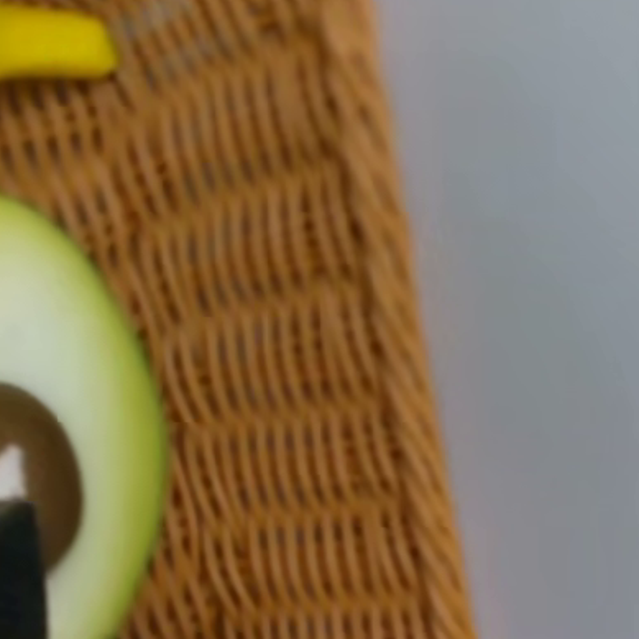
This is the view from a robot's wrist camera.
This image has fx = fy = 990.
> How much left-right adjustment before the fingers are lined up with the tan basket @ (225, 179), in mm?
Left: 35mm
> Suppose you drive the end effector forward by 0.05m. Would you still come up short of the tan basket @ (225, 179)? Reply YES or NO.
YES
